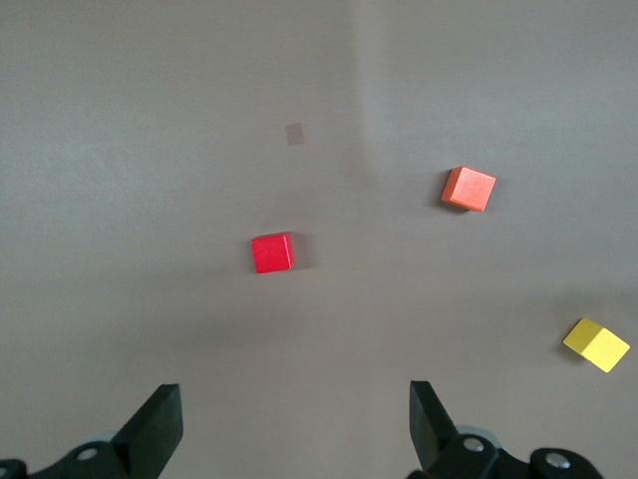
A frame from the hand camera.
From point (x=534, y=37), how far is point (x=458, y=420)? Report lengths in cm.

57.8

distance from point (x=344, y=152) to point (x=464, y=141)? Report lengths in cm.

17.3

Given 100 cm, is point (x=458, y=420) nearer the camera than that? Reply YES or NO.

YES.

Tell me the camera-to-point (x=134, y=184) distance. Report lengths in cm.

57.9

